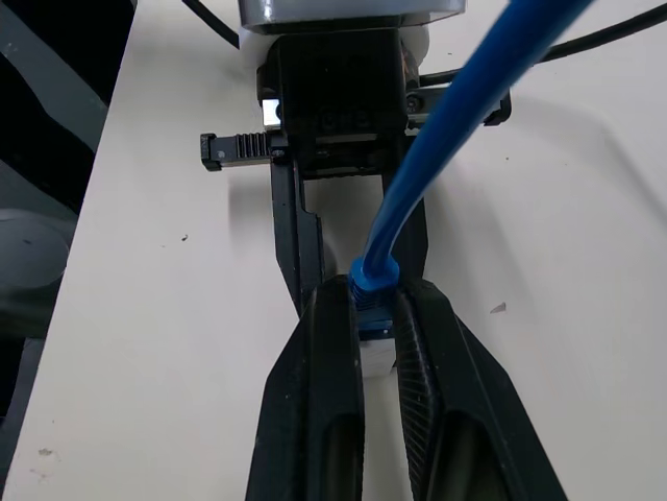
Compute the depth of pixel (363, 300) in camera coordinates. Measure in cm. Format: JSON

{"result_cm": 9}

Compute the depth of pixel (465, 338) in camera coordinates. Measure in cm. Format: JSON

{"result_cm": 7}

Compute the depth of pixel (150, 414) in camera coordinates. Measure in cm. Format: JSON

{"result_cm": 15}

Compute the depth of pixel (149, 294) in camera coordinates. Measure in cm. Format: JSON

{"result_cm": 17}

